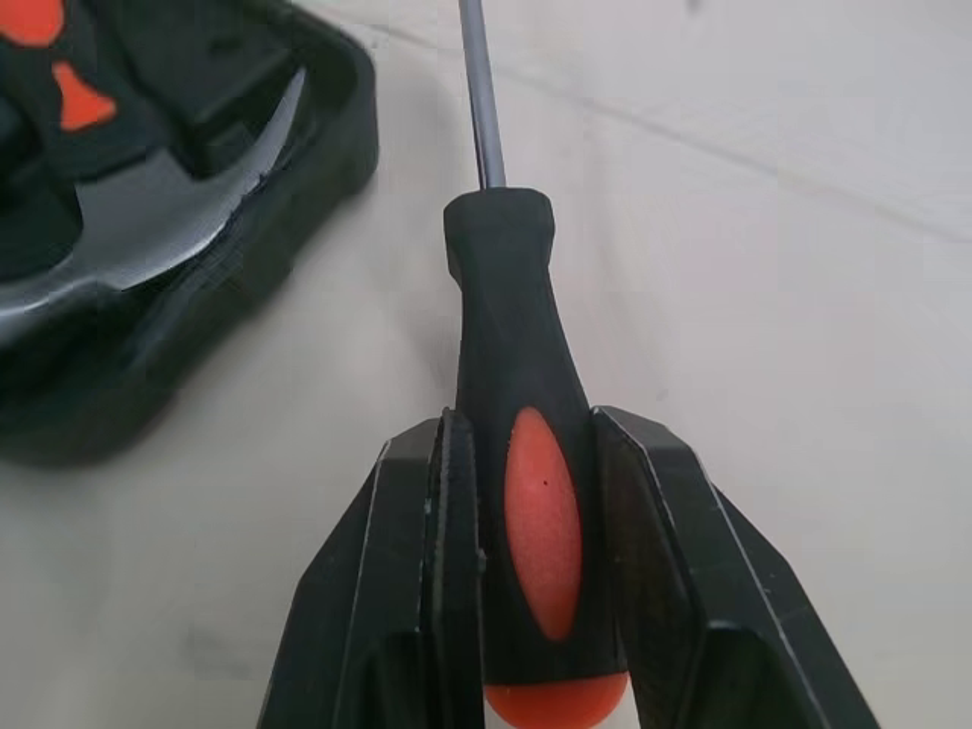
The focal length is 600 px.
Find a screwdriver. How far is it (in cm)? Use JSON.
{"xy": [552, 649], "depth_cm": 7.9}
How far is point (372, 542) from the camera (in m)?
0.064
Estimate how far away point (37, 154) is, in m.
0.138
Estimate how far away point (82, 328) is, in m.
0.128
